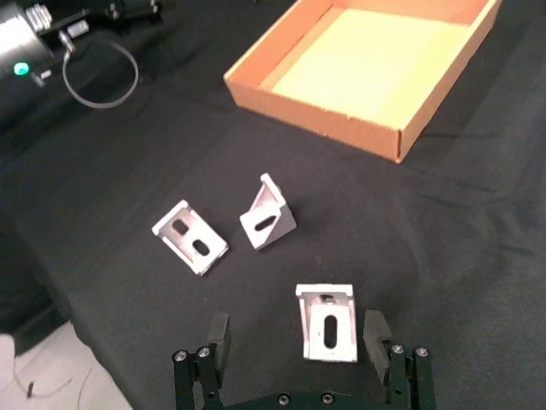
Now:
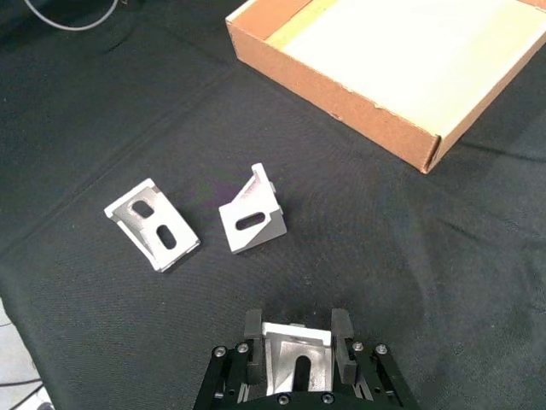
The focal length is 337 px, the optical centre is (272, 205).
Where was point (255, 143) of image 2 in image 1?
[261, 165]
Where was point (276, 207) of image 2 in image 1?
[284, 204]
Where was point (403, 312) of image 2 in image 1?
[399, 270]
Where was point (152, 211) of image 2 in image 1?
[187, 228]
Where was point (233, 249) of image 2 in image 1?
[255, 247]
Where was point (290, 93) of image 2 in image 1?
[283, 123]
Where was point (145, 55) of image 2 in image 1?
[163, 115]
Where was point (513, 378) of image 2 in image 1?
[494, 304]
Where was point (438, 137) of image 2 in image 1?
[398, 130]
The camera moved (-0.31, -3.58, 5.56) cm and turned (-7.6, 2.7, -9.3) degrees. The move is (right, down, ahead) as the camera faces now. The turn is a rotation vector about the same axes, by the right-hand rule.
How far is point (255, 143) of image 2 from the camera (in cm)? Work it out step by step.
In image 1: (261, 165)
Lens distortion: small
Without the rotation = (261, 165) rotated by (7.6, -2.7, 9.3) degrees = (255, 116)
Shift in y = 116 − 143 = -27 px
Pixels from centre = 116 − 205 = -89 px
Depth = (focal length × move down − pixels from centre × move ahead) ÷ shift = (337 × (-3.58) − (-89) × 5.56) ÷ (-27) = (-1206.46 − (-494.84)) ÷ (-27) = -711.62 ÷ (-27) = 26.4 cm
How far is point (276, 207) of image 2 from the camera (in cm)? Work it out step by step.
In image 1: (284, 204)
Lens distortion: small
Without the rotation = (284, 204) rotated by (7.6, -2.7, 9.3) degrees = (272, 160)
Shift in y = 160 − 207 = -47 px
Pixels from centre = 160 − 205 = -45 px
Depth = (focal length × move down − pixels from centre × move ahead) ÷ shift = (337 × (-3.58) − (-45) × 5.56) ÷ (-47) = (-1206.46 − (-250.2)) ÷ (-47) = -956.26 ÷ (-47) = 20.3 cm
